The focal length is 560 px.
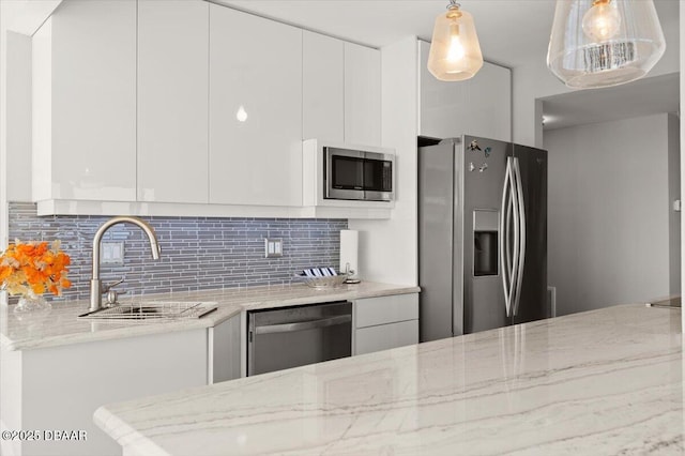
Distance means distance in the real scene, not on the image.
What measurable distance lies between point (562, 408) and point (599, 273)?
16.9 feet

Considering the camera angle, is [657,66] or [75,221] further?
[657,66]

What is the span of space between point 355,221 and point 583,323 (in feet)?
6.49

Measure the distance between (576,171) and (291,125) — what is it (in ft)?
12.8

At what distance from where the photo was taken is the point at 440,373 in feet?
4.49

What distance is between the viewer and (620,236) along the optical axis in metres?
5.63

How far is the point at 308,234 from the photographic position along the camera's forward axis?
3.68 m

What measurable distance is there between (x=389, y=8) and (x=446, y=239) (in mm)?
1353

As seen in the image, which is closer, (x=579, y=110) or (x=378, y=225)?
(x=378, y=225)

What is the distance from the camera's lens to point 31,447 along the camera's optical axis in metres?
1.88

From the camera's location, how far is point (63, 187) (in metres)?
2.43

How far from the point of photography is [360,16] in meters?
3.18

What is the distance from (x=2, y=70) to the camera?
2.61 meters

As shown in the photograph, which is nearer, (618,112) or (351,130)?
(351,130)

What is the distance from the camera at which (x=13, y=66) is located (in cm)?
259

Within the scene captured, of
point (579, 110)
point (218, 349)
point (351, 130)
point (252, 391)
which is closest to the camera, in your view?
point (252, 391)

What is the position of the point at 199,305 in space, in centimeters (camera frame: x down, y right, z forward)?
(35, -65, 256)

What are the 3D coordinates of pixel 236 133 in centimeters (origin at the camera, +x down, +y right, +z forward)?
(-50, -56, 296)

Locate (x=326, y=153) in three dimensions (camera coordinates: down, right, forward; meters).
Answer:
(-0.43, -0.09, 3.23)

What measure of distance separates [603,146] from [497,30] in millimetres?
2935

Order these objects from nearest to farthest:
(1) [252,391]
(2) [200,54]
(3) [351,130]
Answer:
(1) [252,391] → (2) [200,54] → (3) [351,130]

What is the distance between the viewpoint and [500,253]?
136 inches

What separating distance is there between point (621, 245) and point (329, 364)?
5048 millimetres
